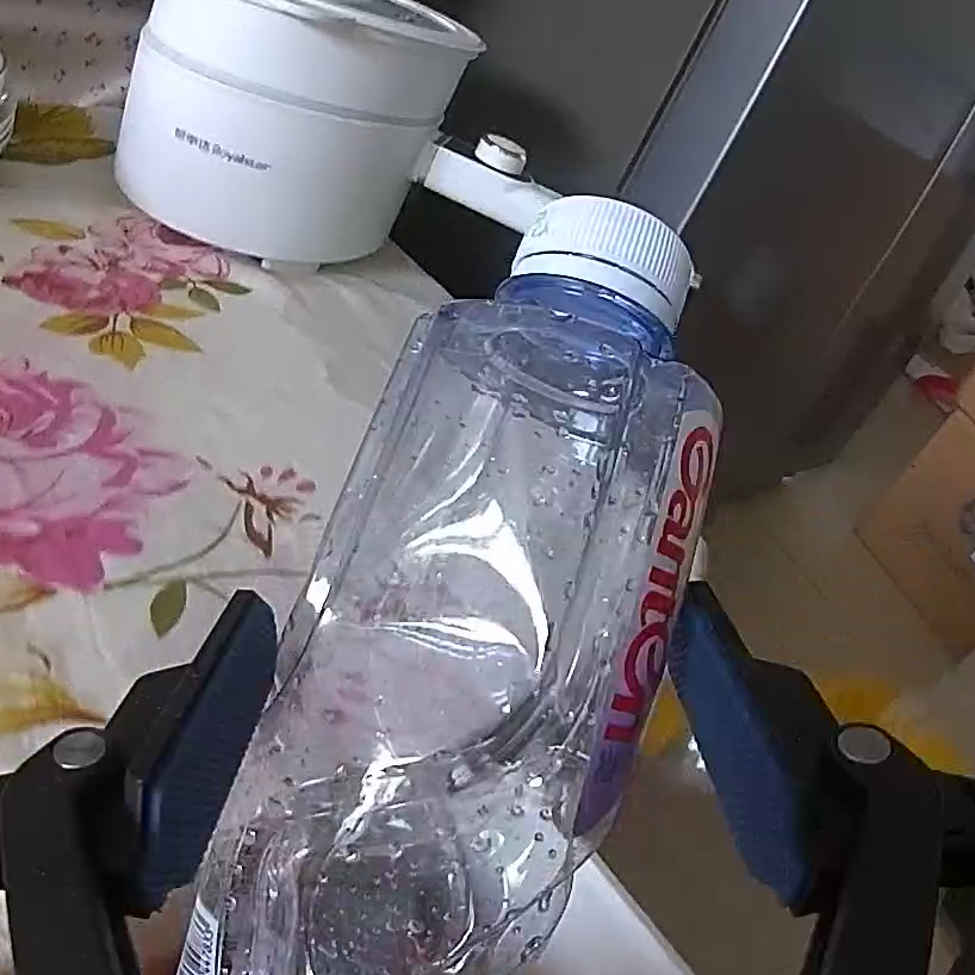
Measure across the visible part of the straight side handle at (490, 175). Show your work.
Actual span ~ 5.0 cm
Edges: (474, 210), (506, 143)
Span in the image = sqrt((506 - 474)**2 + (210 - 143)**2) = 74 px
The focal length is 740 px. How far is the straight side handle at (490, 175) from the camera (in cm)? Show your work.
Depth = focal length * actual span / span in the image = 740 * 5.0 / 74 = 50.0 cm
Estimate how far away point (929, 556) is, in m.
1.052
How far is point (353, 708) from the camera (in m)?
0.108
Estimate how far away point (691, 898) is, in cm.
54.2
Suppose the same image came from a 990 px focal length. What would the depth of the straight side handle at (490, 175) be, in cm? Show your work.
Depth = focal length * actual span / span in the image = 990 * 5.0 / 74 = 66.9 cm
